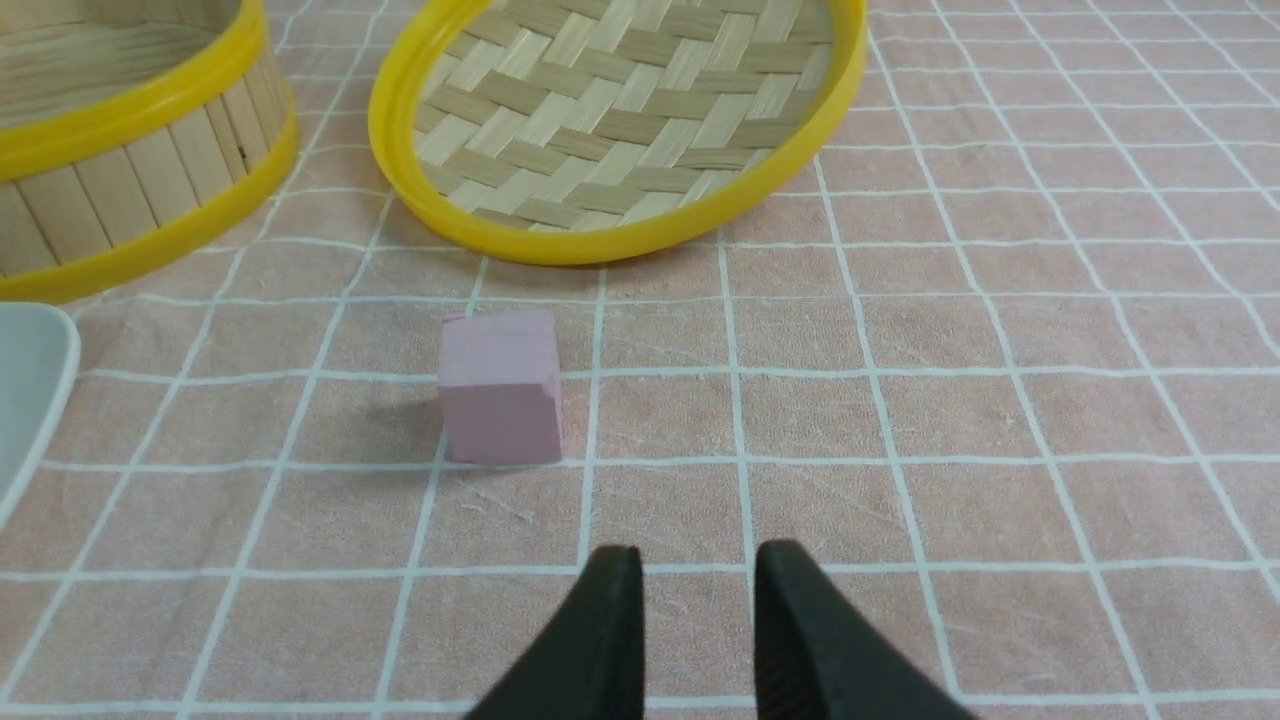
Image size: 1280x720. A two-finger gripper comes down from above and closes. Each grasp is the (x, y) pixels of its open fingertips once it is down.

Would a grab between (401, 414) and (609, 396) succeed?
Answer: Yes

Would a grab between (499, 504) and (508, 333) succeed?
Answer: Yes

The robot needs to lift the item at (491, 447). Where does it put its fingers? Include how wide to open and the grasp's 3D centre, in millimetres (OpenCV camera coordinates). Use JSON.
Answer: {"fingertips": [[417, 418], [594, 404]], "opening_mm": 56, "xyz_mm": [-49, 11, 288]}

